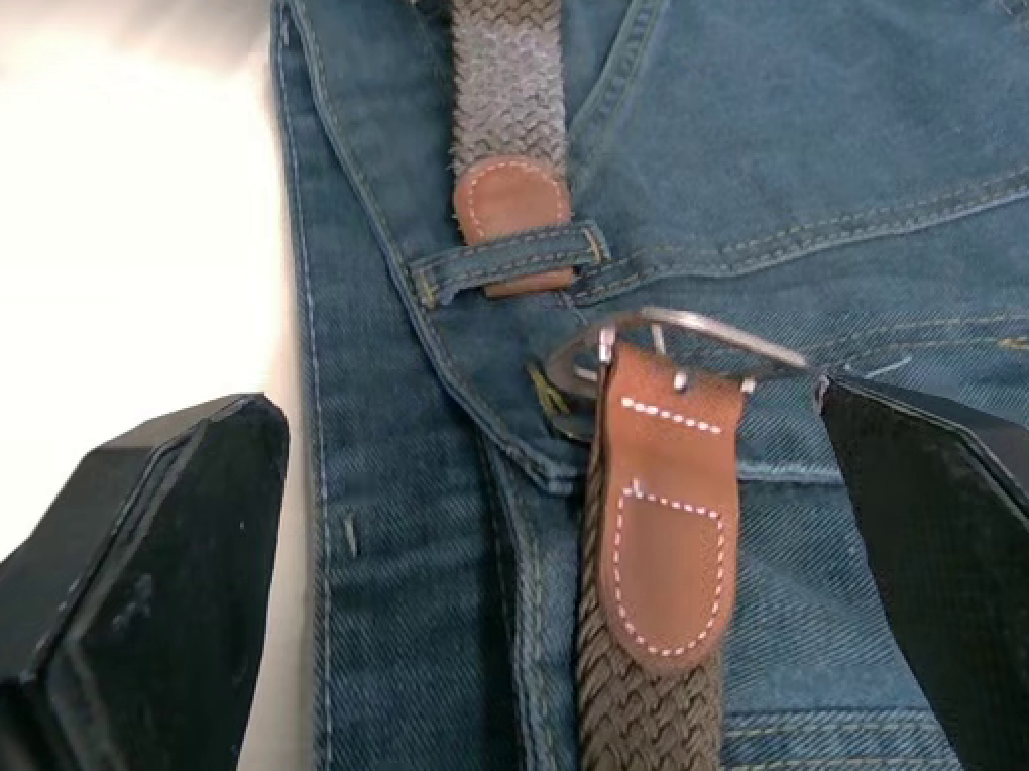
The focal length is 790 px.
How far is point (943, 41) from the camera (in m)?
0.271
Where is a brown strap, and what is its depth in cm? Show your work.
Pixel: (660, 519)
Edge pixels: (583, 566), (734, 574)
Apparent size = √((734 - 583)² + (574 - 566)²) = 151 px
Actual size ≈ 2.6 cm
Depth = focal length · actual size / apparent size = 790 · 2.6 / 151 = 13.6 cm
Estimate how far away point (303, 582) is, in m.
0.172
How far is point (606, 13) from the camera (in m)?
0.277
